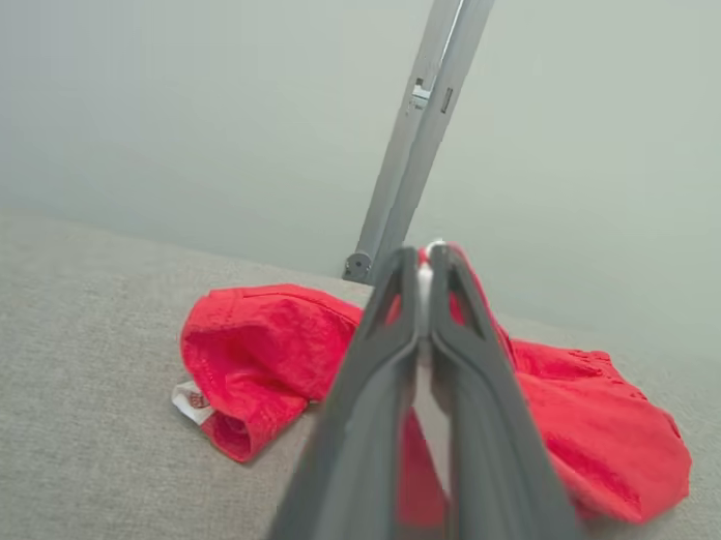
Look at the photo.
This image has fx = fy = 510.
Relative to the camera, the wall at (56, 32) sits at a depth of 58.2cm.
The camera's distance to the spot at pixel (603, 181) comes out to 72.0cm.
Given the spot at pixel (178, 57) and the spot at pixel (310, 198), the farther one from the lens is the spot at pixel (310, 198).
